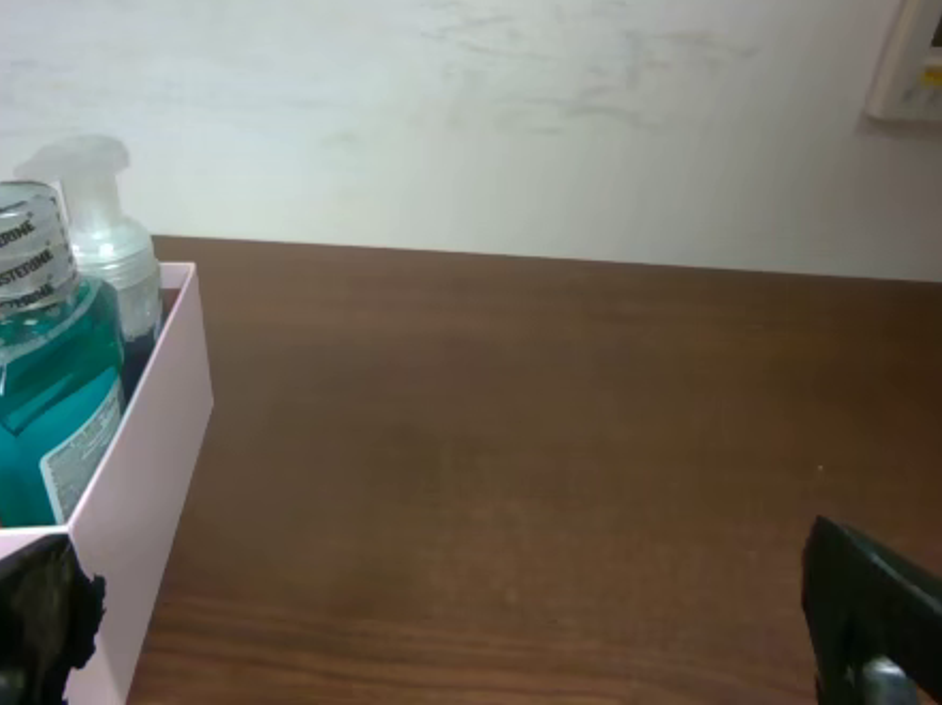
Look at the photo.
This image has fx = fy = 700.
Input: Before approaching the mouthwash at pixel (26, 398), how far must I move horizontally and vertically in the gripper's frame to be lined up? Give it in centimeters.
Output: 12 centimeters left / 4 centimeters down
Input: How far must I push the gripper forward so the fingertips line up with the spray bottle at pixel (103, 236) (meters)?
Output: approximately 0.21 meters
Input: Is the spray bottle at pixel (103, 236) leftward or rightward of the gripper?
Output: left
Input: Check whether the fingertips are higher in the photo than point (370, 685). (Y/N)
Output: Y
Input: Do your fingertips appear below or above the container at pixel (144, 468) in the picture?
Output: below
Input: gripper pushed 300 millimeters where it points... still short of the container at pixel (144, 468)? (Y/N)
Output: N
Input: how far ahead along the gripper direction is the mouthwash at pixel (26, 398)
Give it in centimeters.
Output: approximately 12 centimeters
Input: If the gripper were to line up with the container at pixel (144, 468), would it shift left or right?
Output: left
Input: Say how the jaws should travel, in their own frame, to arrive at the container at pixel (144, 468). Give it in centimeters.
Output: 11 centimeters left / 10 centimeters down / 15 centimeters forward
